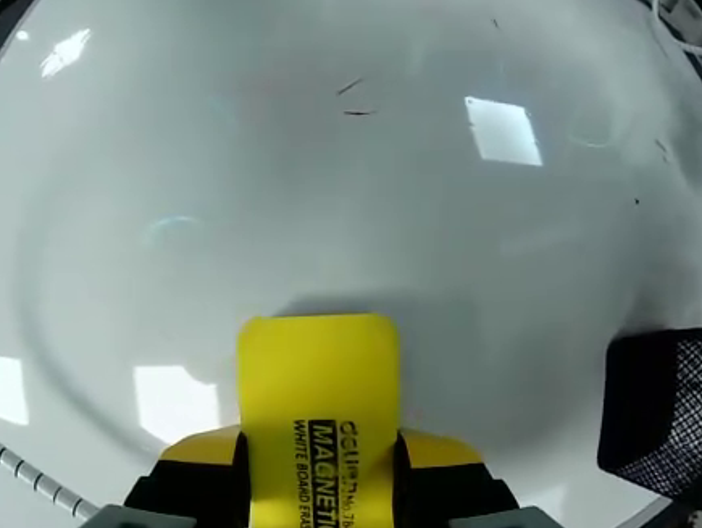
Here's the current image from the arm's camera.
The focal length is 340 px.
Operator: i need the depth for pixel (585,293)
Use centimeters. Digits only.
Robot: 13.8
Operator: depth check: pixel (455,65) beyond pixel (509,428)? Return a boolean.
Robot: true
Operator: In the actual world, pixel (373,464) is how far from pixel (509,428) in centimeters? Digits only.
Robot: 7.4
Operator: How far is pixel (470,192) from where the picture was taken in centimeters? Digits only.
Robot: 14.2
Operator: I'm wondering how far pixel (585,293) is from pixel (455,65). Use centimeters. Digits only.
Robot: 13.5
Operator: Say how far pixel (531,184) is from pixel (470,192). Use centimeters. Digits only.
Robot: 3.6
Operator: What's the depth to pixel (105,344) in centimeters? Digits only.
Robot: 11.7
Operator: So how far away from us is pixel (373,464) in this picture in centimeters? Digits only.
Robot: 8.5
